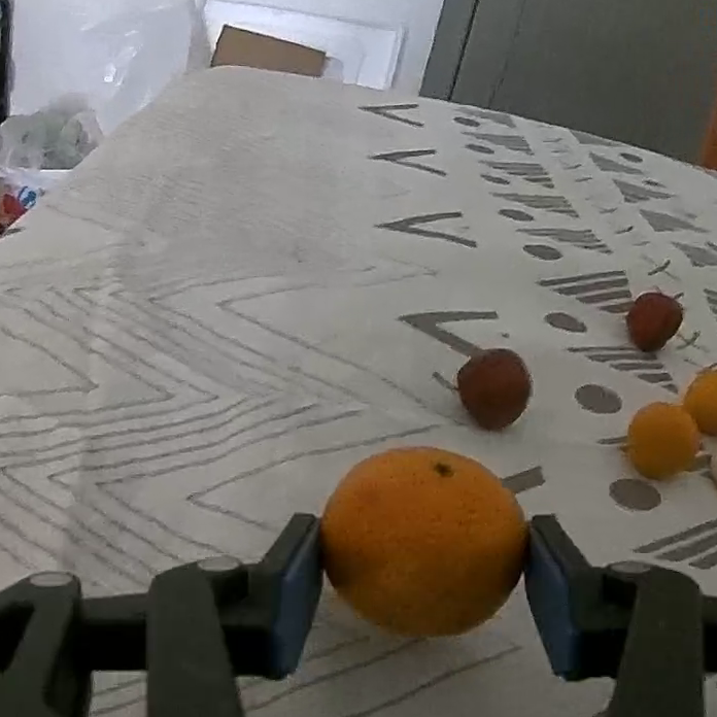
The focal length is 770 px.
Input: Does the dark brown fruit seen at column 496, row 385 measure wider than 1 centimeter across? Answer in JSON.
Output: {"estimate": true}
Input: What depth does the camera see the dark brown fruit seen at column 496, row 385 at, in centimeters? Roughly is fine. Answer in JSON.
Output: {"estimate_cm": 24}
